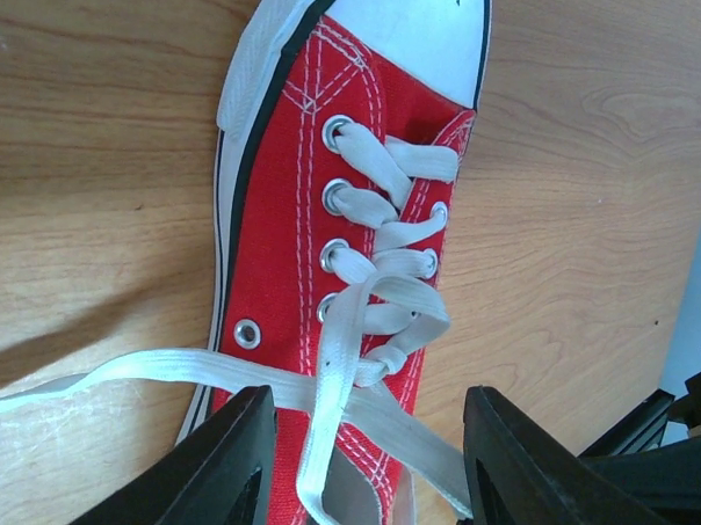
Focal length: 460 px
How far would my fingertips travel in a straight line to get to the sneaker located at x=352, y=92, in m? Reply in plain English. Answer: The Euclidean distance from the gripper fingertips to the sneaker located at x=352, y=92 is 0.078 meters.
